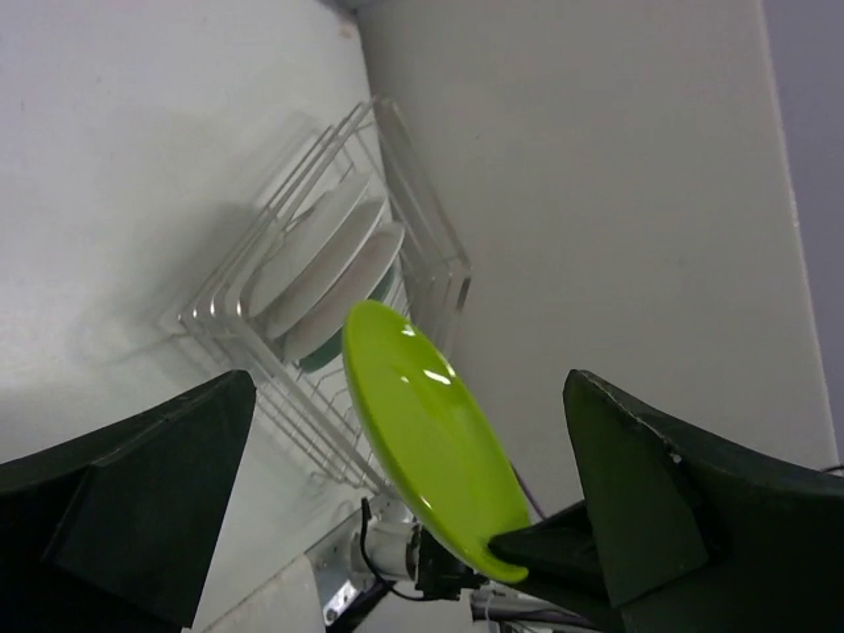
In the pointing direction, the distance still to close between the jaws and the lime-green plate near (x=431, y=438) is 3.8 centimeters.
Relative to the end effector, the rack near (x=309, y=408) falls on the left.
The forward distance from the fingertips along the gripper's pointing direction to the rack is 16.2 centimeters.
